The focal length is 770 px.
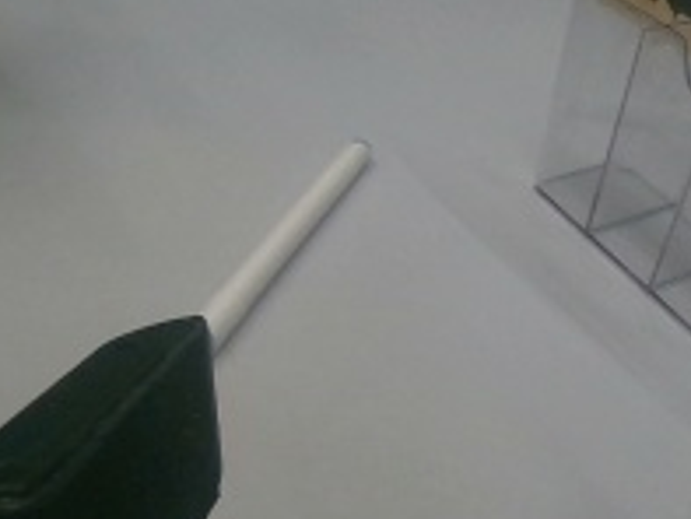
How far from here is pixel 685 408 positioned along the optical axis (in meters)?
0.258

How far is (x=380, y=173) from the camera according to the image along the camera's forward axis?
0.363 meters

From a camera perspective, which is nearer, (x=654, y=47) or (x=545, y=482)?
(x=545, y=482)

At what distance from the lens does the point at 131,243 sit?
0.315 m

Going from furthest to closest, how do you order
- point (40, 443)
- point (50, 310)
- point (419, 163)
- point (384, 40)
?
point (384, 40) → point (419, 163) → point (50, 310) → point (40, 443)

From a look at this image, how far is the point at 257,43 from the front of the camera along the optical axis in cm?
46.1

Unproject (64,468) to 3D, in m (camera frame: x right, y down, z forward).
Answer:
(-0.023, 0.017, 0.065)

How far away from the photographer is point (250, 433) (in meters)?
0.245

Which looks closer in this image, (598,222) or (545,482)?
(545,482)

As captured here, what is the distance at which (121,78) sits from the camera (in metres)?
0.416

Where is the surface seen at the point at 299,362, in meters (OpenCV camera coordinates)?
(-0.015, 0.036, 0.269)

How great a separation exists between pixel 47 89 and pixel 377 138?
16.4 cm

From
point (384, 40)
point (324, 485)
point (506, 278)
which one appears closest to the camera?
point (324, 485)

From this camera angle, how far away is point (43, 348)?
0.269 m

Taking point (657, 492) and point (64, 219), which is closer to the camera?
point (657, 492)

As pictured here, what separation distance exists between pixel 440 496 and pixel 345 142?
0.671 ft

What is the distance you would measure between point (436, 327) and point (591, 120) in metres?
0.110

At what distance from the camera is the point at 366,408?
0.254 metres

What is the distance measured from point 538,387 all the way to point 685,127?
4.22 inches

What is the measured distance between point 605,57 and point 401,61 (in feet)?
0.603

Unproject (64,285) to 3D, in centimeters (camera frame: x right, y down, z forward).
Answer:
(-10.0, 1.0, 29.3)

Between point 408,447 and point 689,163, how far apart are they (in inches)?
5.64

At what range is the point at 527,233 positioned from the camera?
33.4 cm
